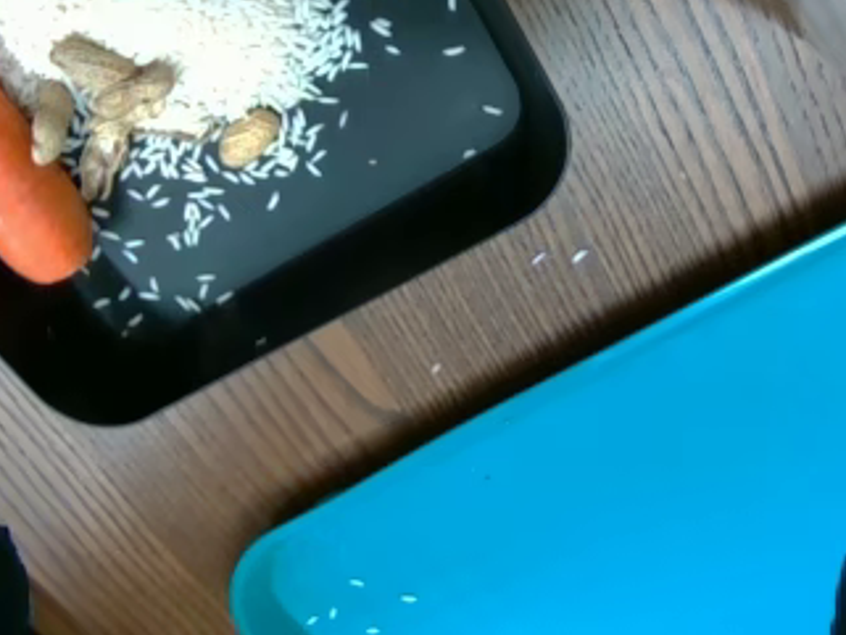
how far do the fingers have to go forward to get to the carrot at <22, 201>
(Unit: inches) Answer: 6.6 in
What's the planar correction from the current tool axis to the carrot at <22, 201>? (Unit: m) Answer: Left by 0.123 m / down by 0.023 m
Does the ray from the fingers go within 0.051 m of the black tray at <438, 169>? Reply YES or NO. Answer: YES
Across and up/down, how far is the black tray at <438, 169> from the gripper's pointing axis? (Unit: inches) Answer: Right by 0.1 in / down by 0.9 in
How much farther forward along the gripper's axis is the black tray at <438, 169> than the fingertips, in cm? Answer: 19.3 cm
